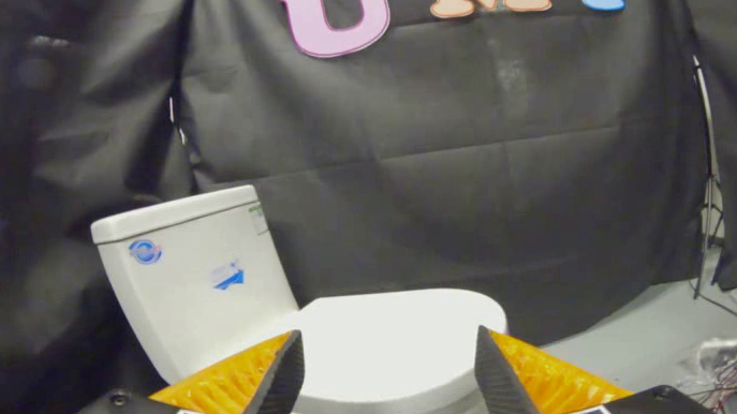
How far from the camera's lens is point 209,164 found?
35.29 inches

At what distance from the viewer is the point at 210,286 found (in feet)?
1.787

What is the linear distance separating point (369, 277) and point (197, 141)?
2.072 ft

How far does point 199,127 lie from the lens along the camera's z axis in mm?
879

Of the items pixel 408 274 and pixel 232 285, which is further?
pixel 408 274

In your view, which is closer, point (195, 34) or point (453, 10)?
point (453, 10)

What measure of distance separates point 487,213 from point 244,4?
94.0cm

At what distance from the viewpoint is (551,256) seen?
797 millimetres

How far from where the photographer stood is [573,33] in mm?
666

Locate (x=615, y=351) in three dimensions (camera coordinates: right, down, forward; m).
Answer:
(0.649, 0.452, 0.693)

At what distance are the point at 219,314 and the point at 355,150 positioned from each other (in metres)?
0.517

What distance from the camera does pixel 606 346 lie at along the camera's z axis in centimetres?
72.7

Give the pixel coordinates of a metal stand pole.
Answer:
(708, 198)

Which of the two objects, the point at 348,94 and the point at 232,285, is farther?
the point at 348,94

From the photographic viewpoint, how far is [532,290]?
824 millimetres

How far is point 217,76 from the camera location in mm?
857

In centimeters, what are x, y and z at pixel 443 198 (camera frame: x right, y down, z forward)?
(17.6, -2.2, 81.2)

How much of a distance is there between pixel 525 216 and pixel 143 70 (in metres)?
1.052
